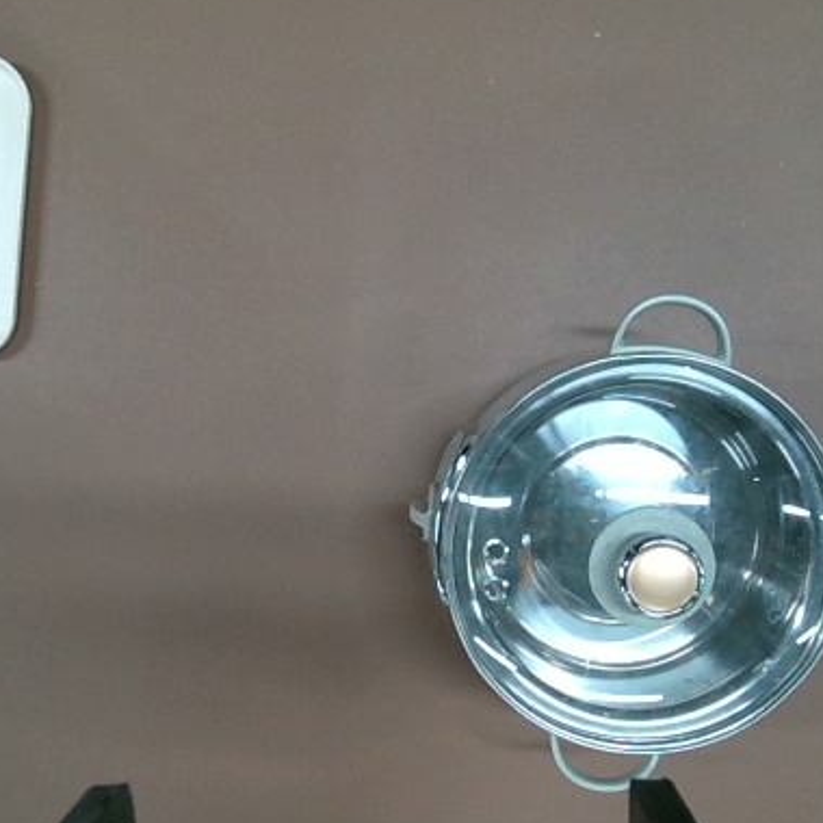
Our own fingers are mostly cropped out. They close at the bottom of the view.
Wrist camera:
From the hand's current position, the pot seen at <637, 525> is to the right.
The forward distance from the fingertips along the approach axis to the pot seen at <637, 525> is 29 centimetres.
